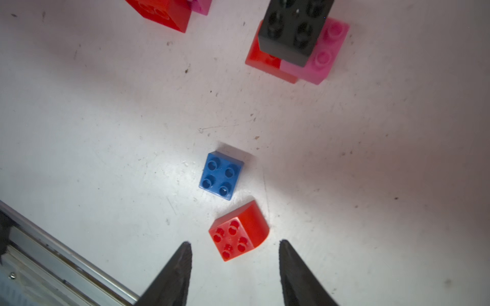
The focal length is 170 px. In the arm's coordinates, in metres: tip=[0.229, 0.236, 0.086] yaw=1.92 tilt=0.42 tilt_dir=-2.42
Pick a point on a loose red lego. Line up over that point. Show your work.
Loose red lego: pixel (239, 232)
Spot straight below the gripper: (250, 203)
Error right in the picture ≈ -0.009 m
Error up in the picture ≈ -0.021 m
Picture right, in the arm's axes = (cos(yaw), sin(yaw)) = (cos(1.92), sin(1.92)) = (-0.342, 0.940)
Picture up, in the arm's axes = (-sin(yaw), cos(yaw)) = (-0.940, -0.342)
Move = error right × picture right + error up × picture up = -0.009 × (-0.342, 0.940) + (-0.021) × (-0.940, -0.342) = (0.023, -0.001) m
Target = tip + move = (0.229, 0.236) + (0.023, -0.001) = (0.252, 0.235) m
Length of the move = √(0.023² + (-0.001)²) = 0.023 m
Lined up before the move (within 0.02 m)? 0.023 ≥ 0.02, so no
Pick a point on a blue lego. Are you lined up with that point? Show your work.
Blue lego: pixel (222, 174)
Spot straight below the gripper: (250, 203)
Error right in the picture ≈ -0.024 m
Error up in the picture ≈ 0.028 m
Picture right, in the arm's axes = (cos(yaw), sin(yaw)) = (cos(1.92), sin(1.92)) = (-0.342, 0.940)
Picture up, in the arm's axes = (-sin(yaw), cos(yaw)) = (-0.940, -0.342)
Move = error right × picture right + error up × picture up = -0.024 × (-0.342, 0.940) + 0.028 × (-0.940, -0.342) = (-0.018, -0.032) m
Target = tip + move = (0.229, 0.236) + (-0.018, -0.032) = (0.211, 0.204) m
Length of the move = √((-0.018)² + (-0.032)²) = 0.037 m
Lined up (within 0.02 m)? 0.037 ≥ 0.02, so no
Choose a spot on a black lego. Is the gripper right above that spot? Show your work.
Black lego: pixel (291, 26)
Spot straight below the gripper: (250, 203)
Error right in the picture ≈ 0.028 m
Error up in the picture ≈ 0.118 m
Picture right, in the arm's axes = (cos(yaw), sin(yaw)) = (cos(1.92), sin(1.92)) = (-0.342, 0.940)
Picture up, in the arm's axes = (-sin(yaw), cos(yaw)) = (-0.940, -0.342)
Move = error right × picture right + error up × picture up = 0.028 × (-0.342, 0.940) + 0.118 × (-0.940, -0.342) = (-0.120, -0.014) m
Target = tip + move = (0.229, 0.236) + (-0.120, -0.014) = (0.109, 0.222) m
Length of the move = √((-0.120)² + (-0.014)²) = 0.121 m
Lined up (within 0.02 m)? 0.121 ≥ 0.02, so no
